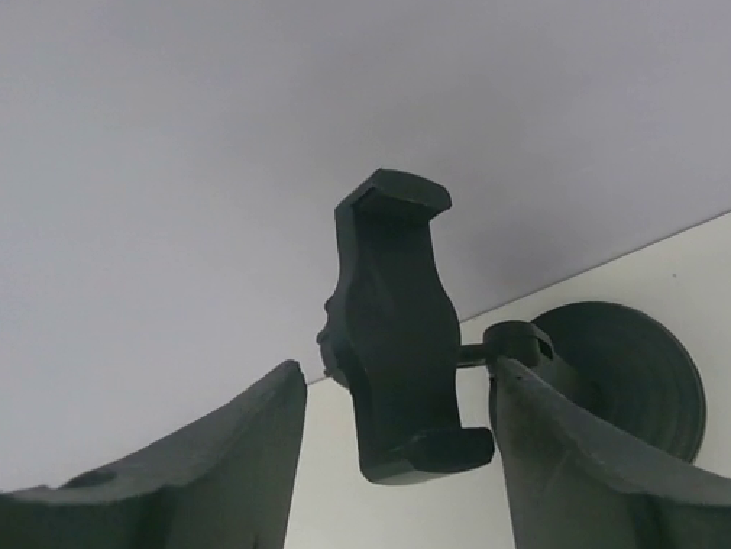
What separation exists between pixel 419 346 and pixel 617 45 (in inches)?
5.12

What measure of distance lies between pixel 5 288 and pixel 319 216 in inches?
5.58

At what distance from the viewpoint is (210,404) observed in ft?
1.307

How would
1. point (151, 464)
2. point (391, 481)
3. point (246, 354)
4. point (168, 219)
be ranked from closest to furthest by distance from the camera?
point (151, 464) < point (391, 481) < point (168, 219) < point (246, 354)

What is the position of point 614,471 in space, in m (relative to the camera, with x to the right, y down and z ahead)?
(0.034, 0.027, 0.074)

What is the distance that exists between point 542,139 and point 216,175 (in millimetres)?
127

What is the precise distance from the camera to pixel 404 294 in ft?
0.481

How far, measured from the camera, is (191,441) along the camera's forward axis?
0.304ft

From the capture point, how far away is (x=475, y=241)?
274mm

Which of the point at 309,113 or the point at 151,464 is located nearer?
the point at 151,464

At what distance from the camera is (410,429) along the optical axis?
0.132m

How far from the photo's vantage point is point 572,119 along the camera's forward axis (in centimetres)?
21.6

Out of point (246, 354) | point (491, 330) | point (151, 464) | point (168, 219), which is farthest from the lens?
point (246, 354)

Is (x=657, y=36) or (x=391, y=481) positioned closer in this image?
(x=391, y=481)

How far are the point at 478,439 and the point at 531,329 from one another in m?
0.061

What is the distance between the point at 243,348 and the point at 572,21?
0.240 m

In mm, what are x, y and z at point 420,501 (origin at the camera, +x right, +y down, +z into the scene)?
(33, 136, 328)

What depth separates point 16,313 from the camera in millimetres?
273

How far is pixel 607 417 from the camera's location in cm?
27.4

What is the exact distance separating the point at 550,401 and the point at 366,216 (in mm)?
68

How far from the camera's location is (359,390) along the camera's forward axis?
0.137 metres

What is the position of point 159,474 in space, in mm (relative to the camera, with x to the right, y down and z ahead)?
(-28, 27, 78)

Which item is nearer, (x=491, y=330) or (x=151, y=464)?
(x=151, y=464)
